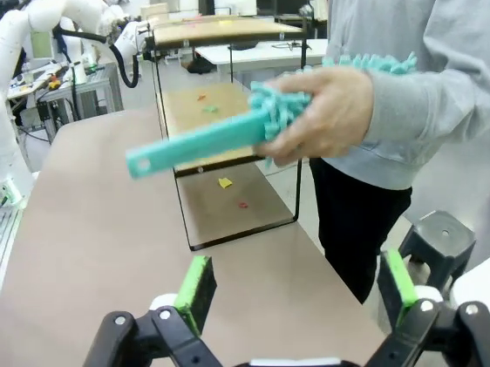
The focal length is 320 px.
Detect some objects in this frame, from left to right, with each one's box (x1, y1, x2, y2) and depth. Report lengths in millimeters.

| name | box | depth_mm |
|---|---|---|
| white computer monitor | [30, 31, 54, 59] | 2313 |
| dark gray plastic stool | [399, 211, 476, 292] | 1110 |

